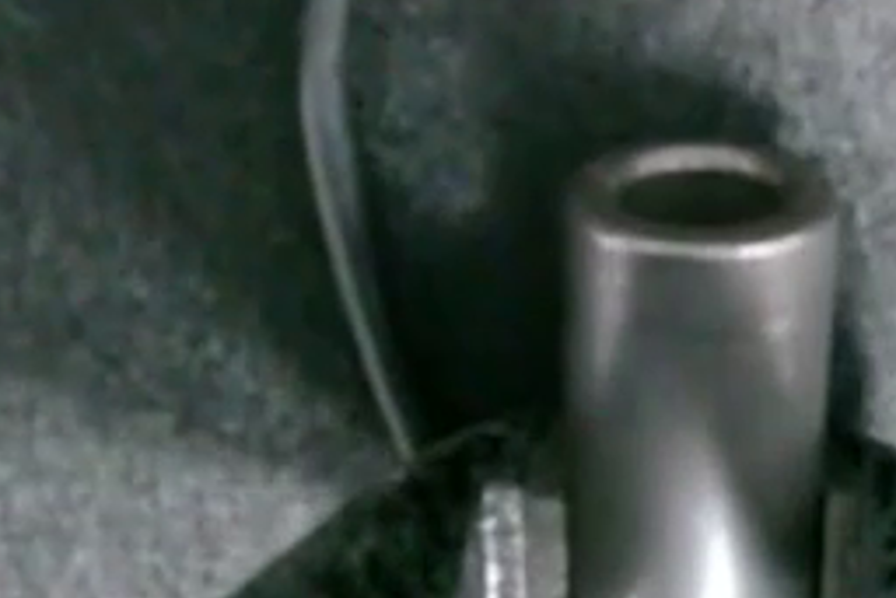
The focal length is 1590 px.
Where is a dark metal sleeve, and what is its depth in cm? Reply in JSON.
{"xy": [694, 389], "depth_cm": 11.9}
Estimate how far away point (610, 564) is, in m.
0.125
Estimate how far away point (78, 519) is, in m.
0.160
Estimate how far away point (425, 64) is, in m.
0.143
